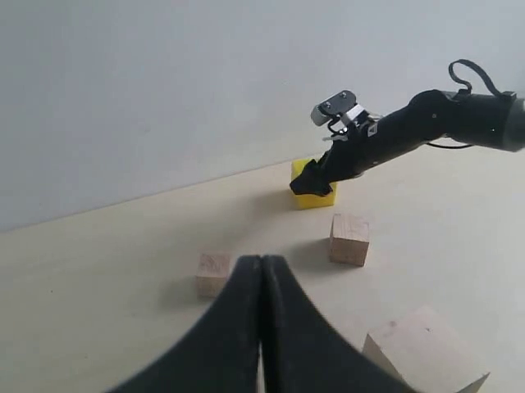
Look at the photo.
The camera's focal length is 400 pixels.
Suppose the gripper picks items starting from the bottom of the frame and working up. Which of the medium-small cube at (214, 269) or the yellow cube at (308, 201) does it pick second? Answer: The yellow cube
If a marble started at the tiny cube at (349, 235) and rolled straight toward the left edge of the photo, would it cross the photo's centre line? Answer: Yes
After releasing the medium-small cube at (214, 269), which way in the camera image should the wrist move to get to the tiny cube at (349, 235), left or right? Answer: Right
Moving the center of a region of interest from the medium-small cube at (214, 269) over to the yellow cube at (308, 201), is the horizontal move to the left or right? Answer: Right
